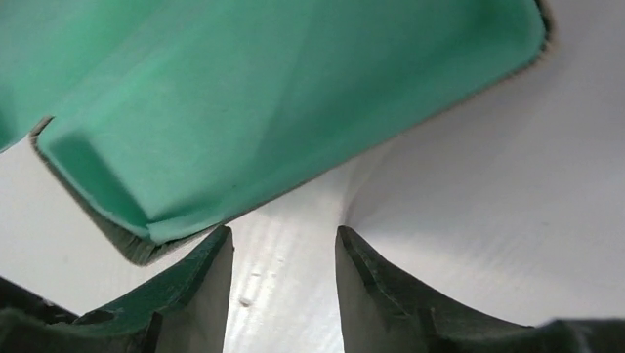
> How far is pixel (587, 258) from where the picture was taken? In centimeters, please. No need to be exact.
That's 14 cm.
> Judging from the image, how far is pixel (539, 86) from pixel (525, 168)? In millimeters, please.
About 25 mm apart.
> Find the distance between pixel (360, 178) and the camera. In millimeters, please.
Estimated at 142 mm.
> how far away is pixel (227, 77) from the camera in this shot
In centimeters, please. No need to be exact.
Maybe 13 cm.
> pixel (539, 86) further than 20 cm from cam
no
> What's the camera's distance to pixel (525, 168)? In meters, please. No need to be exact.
Depth: 0.13 m.
